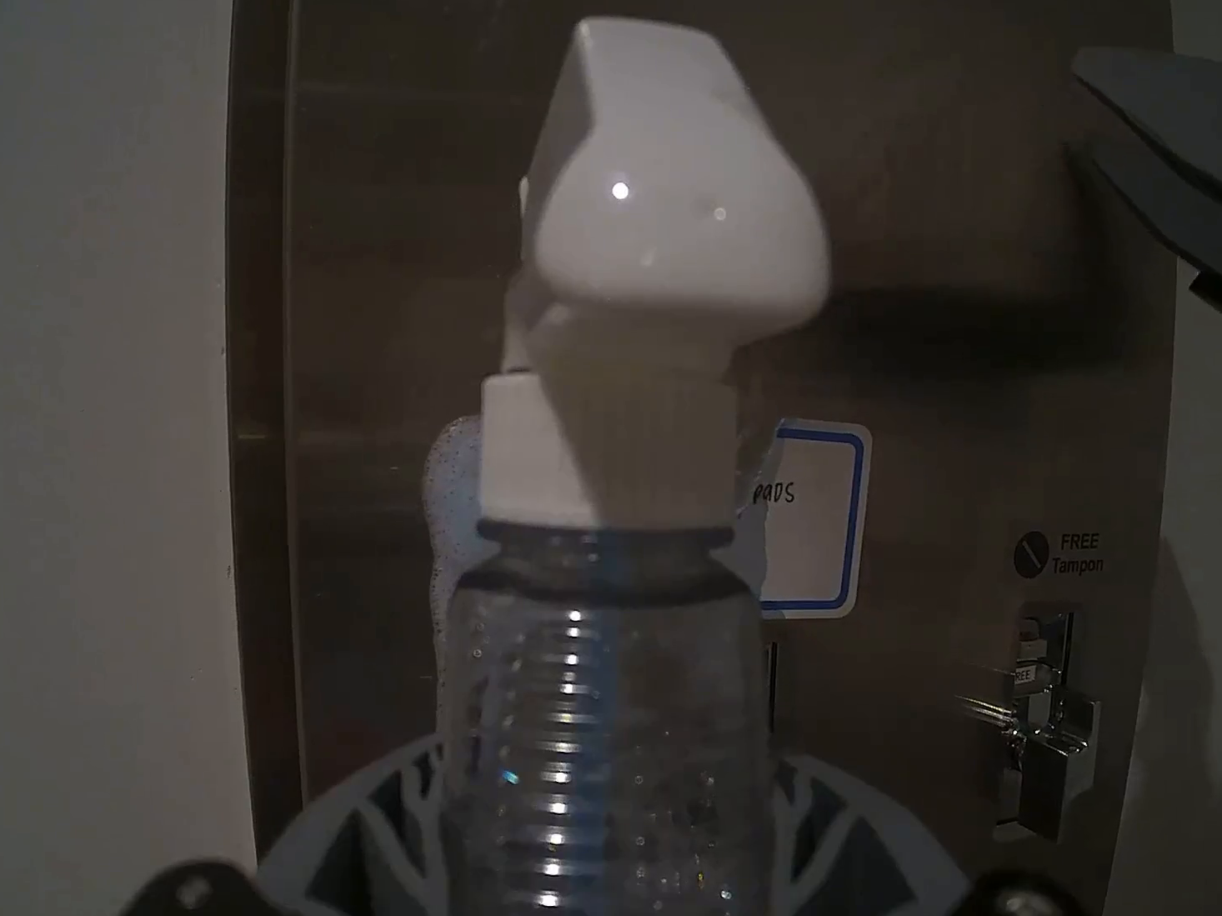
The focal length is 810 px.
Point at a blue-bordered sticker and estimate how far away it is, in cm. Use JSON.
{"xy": [815, 516], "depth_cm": 23.9}
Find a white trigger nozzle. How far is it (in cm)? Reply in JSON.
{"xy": [657, 189], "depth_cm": 8.1}
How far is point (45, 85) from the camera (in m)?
0.199
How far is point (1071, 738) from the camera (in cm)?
27.1
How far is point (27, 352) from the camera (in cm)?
20.8
